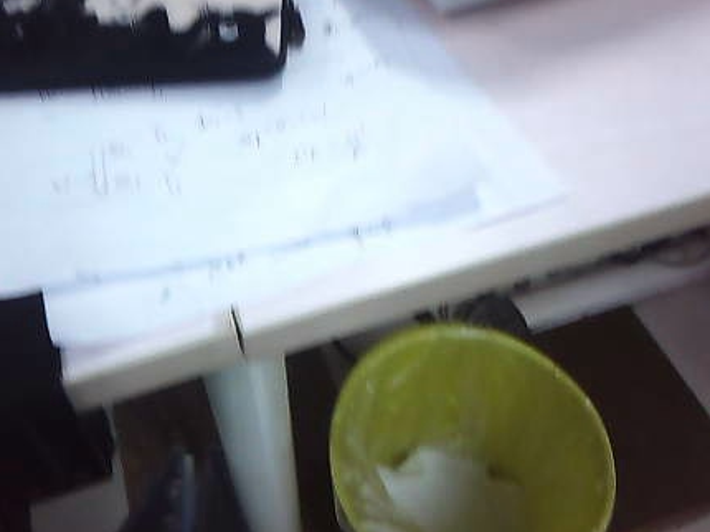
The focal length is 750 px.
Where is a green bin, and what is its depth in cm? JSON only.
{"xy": [471, 450], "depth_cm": 84.2}
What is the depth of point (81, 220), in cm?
31.1
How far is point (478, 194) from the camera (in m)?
0.309
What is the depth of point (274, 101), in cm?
35.3
